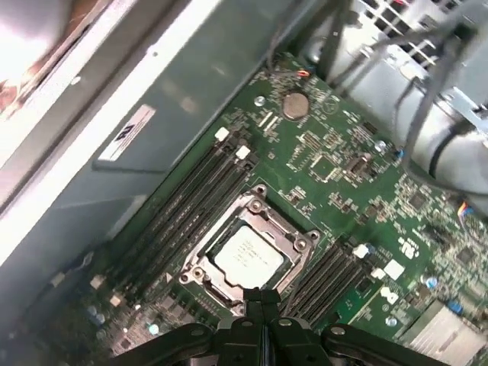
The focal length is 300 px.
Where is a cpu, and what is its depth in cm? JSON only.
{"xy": [248, 255], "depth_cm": 23.6}
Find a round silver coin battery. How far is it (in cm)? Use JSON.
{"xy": [296, 105], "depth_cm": 23.4}
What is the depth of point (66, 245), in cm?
17.8
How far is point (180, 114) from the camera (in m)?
0.172
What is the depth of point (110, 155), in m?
0.133
